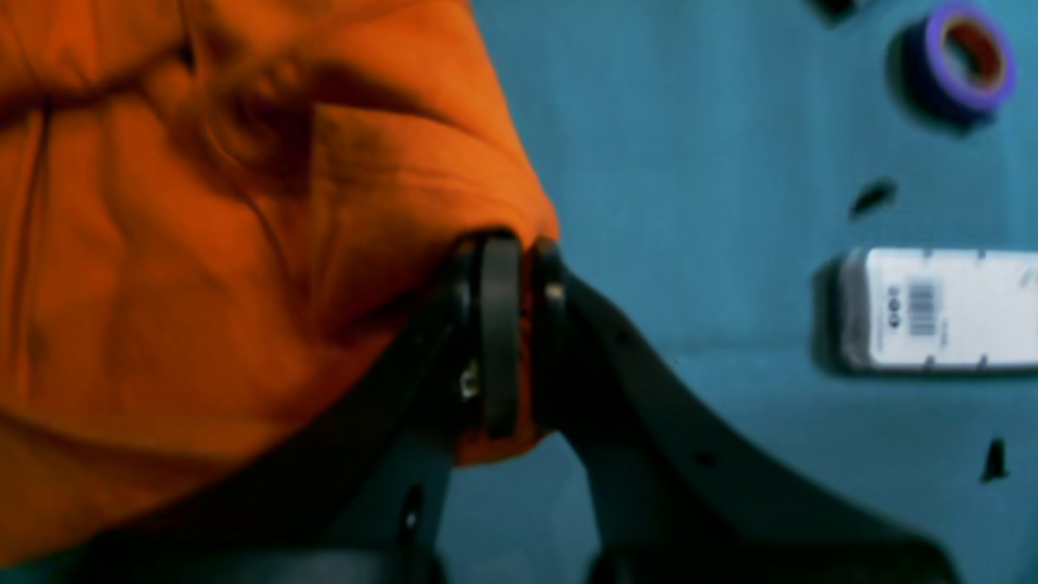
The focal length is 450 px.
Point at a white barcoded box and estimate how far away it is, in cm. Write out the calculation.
Pixel: (941, 307)
Opposite edges: (937, 250), (937, 371)
Span in the image = 371 - 250 = 121 px
Physical span ≈ 4.7 cm
Distance from the camera = focal length · physical span / span in the image = 450 · 4.7 / 121 = 17.5 cm
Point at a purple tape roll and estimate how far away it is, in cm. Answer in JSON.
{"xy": [961, 61], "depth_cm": 18.9}
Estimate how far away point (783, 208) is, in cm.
18.9
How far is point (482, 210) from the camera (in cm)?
10.8
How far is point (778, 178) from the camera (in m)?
0.19
